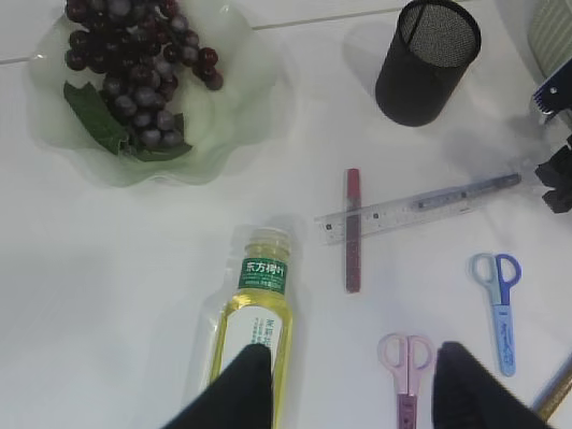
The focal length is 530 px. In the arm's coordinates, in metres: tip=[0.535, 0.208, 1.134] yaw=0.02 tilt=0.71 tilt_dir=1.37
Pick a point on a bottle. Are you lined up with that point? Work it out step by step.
Bottle: at (256, 316)
Going straight down, the gripper lands at: (269, 408)
Error right in the image ≈ -0.018 m
Error up in the image ≈ 0.069 m
Image right, in the arm's axes = (cos(yaw), sin(yaw)) = (cos(0.02), sin(0.02)) = (1.000, 0.020)
Image up, in the arm's axes = (-sin(yaw), cos(yaw)) = (-0.020, 1.000)
Move = error right × image right + error up × image up = -0.018 × (1.000, 0.020) + 0.069 × (-0.020, 1.000) = (-0.019, 0.069) m
Goal = tip + move = (0.535, 0.208) + (-0.019, 0.069) = (0.516, 0.277) m
Distance to move = √((-0.019)² + 0.069²) = 0.072 m
Lined up (within 0.02 m)? 0.072 ≥ 0.02, so no
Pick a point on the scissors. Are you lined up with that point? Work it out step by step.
Scissors: at (406, 373)
Going straight down, the gripper lands at: (269, 408)
Error right in the image ≈ 0.126 m
Error up in the image ≈ 0.032 m
Image right, in the arm's axes = (cos(yaw), sin(yaw)) = (cos(0.02), sin(0.02)) = (1.000, 0.020)
Image up, in the arm's axes = (-sin(yaw), cos(yaw)) = (-0.020, 1.000)
Move = error right × image right + error up × image up = 0.126 × (1.000, 0.020) + 0.032 × (-0.020, 1.000) = (0.125, 0.035) m
Goal = tip + move = (0.535, 0.208) + (0.125, 0.035) = (0.660, 0.243) m
Distance to move = √(0.125² + 0.035²) = 0.130 m
Lined up (within 0.02 m)? 0.130 ≥ 0.02, so no
